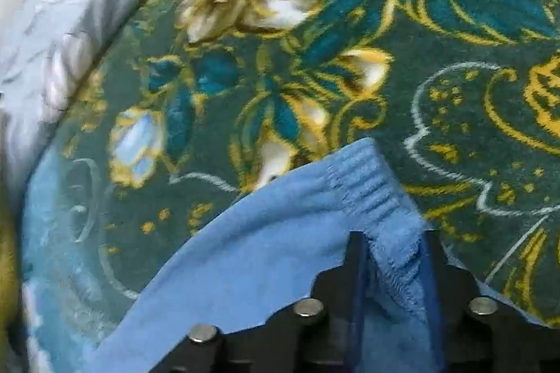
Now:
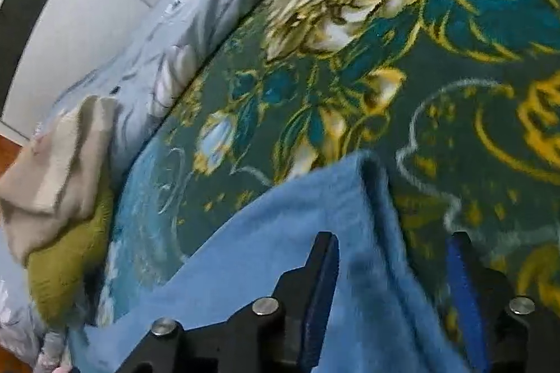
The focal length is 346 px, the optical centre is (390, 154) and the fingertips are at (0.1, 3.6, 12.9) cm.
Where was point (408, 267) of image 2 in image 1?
[454, 256]
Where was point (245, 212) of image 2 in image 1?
[220, 222]
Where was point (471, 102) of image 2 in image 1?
[475, 86]
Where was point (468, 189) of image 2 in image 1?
[495, 171]
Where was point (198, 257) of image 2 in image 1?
[163, 283]
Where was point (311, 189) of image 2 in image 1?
[317, 186]
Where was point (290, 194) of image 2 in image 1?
[286, 193]
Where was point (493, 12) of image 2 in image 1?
out of view
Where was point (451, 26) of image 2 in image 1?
[432, 6]
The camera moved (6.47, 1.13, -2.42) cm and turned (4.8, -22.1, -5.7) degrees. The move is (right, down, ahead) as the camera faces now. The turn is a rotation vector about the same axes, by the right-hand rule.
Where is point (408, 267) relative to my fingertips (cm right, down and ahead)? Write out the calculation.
Match in image 1: (454, 256)
Lens distortion: small
With the camera's turn undone = (454, 256) rotated by (-4.8, 22.1, 5.7) degrees = (601, 323)
Shift in x = 601 - 408 = 193 px
Pixels from centre = 601 - 390 = 211 px
Depth = (focal length * move right - pixels from centre * move ahead) / shift = (346 * 6.47 - 211 * (-2.42)) / 193 = (2238.62 - (-510.62)) / 193 = 2749.24 / 193 = 14.2 cm
Right of the camera ≈ 0.8 cm
Down from the camera ≈ 4.8 cm
From the fingertips = (right, down, depth) - fingertips = (0.8, 4.8, 14.2) - (0.1, 3.6, 12.9) = (0.7, 1.2, 1.3) cm
Is that point where the fingertips would close? maybe
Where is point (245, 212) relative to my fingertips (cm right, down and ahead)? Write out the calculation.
Match in image 1: (220, 222)
Lens distortion: large, but it has little effect on this depth
With the camera's turn undone = (220, 222) rotated by (-4.8, 22.1, 5.7) degrees = (357, 235)
Shift in x = 357 - 245 = 112 px
Pixels from centre = 357 - 390 = -33 px
Depth = (focal length * move right - pixels from centre * move ahead) / shift = (346 * 6.47 - (-33) * (-2.42)) / 112 = (2238.62 - 79.86) / 112 = 2158.76 / 112 = 19.3 cm
Right of the camera ≈ -8.7 cm
Down from the camera ≈ 3.5 cm
From the fingertips = (right, down, depth) - fingertips = (-8.7, 3.5, 19.3) - (0.1, 3.6, 12.9) = (-8.8, -0.1, 6.4) cm
Is that point where the fingertips would close? no
